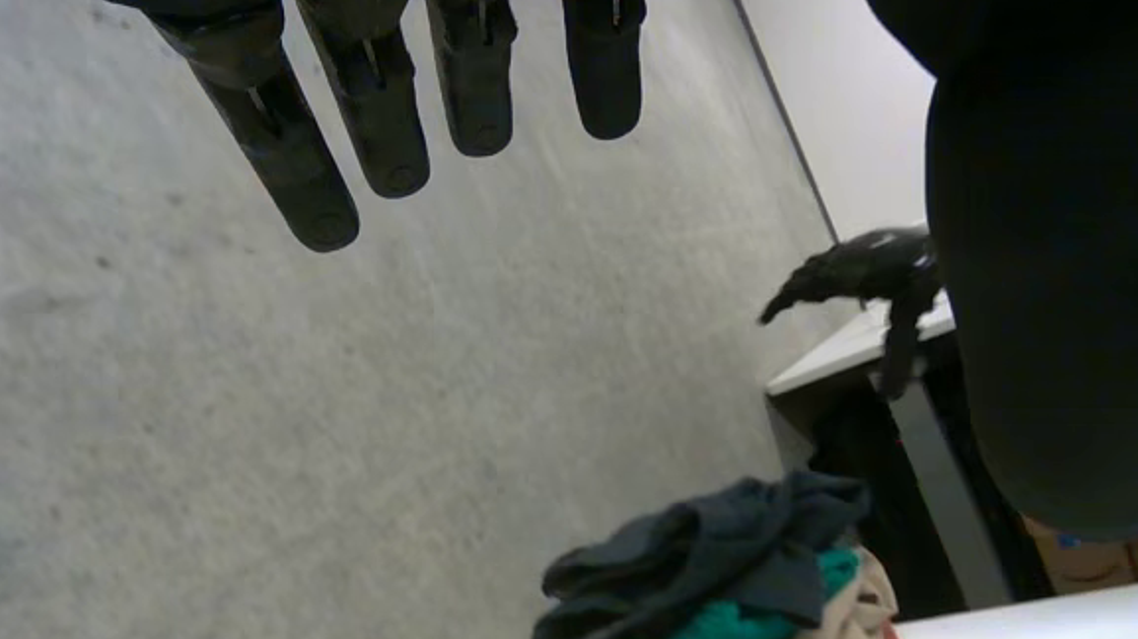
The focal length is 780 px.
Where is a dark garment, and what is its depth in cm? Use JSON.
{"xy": [738, 545], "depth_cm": 51.7}
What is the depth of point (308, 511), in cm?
75.6
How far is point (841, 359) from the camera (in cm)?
169.6
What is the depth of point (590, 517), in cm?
111.2
